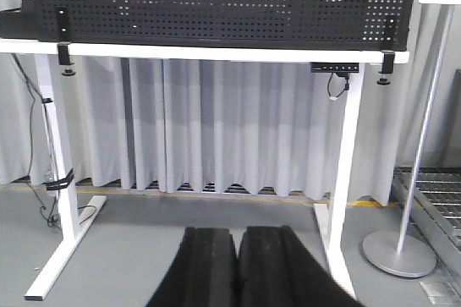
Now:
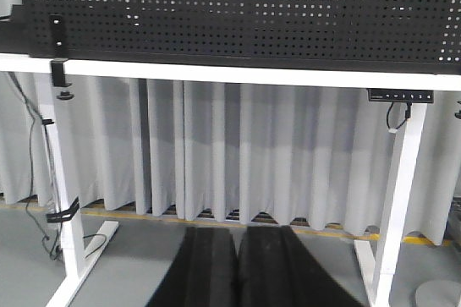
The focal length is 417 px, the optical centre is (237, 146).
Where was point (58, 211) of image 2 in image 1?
[56, 179]
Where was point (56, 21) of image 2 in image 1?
[61, 12]
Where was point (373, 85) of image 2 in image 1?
[314, 60]
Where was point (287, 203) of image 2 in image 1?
[256, 175]
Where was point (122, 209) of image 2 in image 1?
[108, 185]
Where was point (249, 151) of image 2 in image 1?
[222, 130]
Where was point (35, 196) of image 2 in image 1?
[27, 177]
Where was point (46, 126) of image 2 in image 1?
[45, 104]
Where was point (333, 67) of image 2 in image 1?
[283, 46]
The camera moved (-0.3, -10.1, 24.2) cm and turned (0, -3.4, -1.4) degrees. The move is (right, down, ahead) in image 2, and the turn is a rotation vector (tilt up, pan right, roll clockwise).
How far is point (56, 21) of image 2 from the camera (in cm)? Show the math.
Match in image 1: (61, 12)
Lens distortion: small
Corrected for the turn = (61, 12) rotated by (0, 3.4, 1.4) degrees = (93, 11)
Parallax in x = 93 - 56 = 37 px
Pixels from centre = 93 - 237 = -144 px
Depth = (focal length × move right - pixels from centre × move ahead) / parallax = (417 × (-0.3) - (-144) × 24.2) / 37 = (-125.1 - (-3484.8)) / 37 = 3359.7 / 37 = 90.8 cm
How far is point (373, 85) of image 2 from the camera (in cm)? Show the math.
Match in image 1: (314, 60)
Lens distortion: small
Corrected for the turn = (314, 60) rotated by (0, 3.4, 1.4) degrees = (342, 61)
Parallax in x = 342 - 373 = -31 px
Pixels from centre = 342 - 237 = 105 px
Depth = (focal length × move right - pixels from centre × move ahead) / parallax = (417 × (-0.3) - 105 × 24.2) / (-31) = (-125.1 - 2541) / (-31) = -2666.1 / (-31) = 86.0 cm
